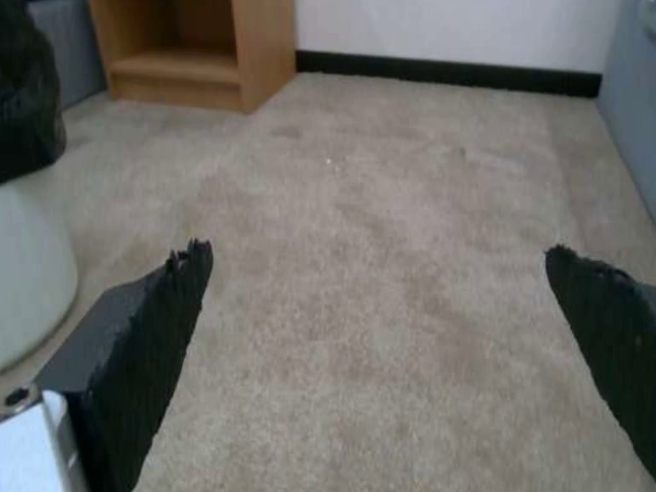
### Distance to the spot at pixel [572, 174] exceeds distance to the spot at pixel [221, 382] by how much in centimeters? Round it. Say it as you would aloud.
Thirty-one centimetres.

### Quick sanity check: the spot at pixel [36, 299] more than 24 centimetres out from the camera?
Yes.

### Would you say the spot at pixel [392, 398] or the spot at pixel [546, 130] is farther from the camera?
The spot at pixel [546, 130].

### please estimate depth for the spot at pixel [467, 18]
Report lengths in centimeters. Round it. Say it as you would aloud.
One hundred seven centimetres.

### distance camera the spot at pixel [419, 311]
Report lengths in centimeters. Round it. Say it as you would aloud.
Fifty centimetres.

### I want to know how far the spot at pixel [467, 18] is from the spot at pixel [546, 130]. Report lengths in centimeters. Round it. Say it as you would aloud.
Thirty-three centimetres.

